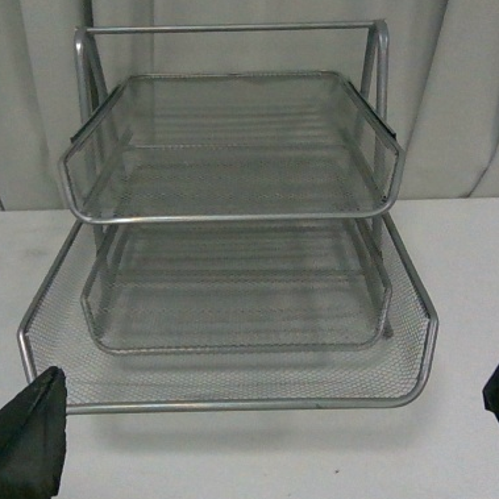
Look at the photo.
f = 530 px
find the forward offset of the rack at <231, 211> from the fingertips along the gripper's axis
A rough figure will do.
Still 0.28m.
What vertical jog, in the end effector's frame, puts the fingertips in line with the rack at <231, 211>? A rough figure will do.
Move 0.10m down.
